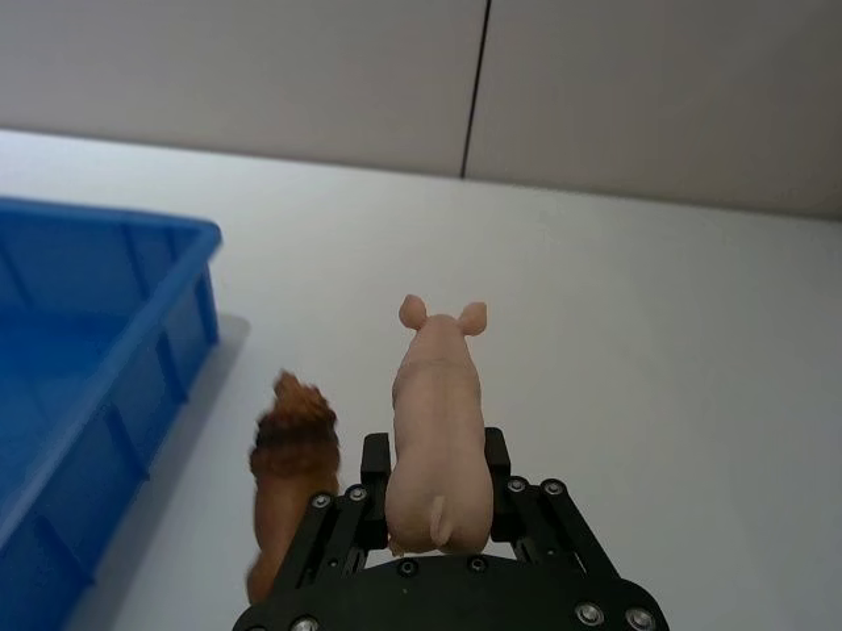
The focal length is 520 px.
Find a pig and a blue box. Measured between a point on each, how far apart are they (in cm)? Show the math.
Pig: at (440, 492), depth ≈ 13.7 cm
Blue box: at (119, 351), depth ≈ 20.5 cm
Gap in the image plane ≈ 12.9 cm
Depth gap = 20.5 − 13.7 = 6.8 cm
Total distance = √(gap in the image plane² + depth gap²) = √(12.9² + 6.8²) = 14.6 cm
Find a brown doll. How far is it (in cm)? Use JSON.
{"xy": [296, 446], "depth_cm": 18.9}
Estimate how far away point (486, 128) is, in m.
0.498
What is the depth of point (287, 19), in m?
0.450
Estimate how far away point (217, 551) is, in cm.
22.0
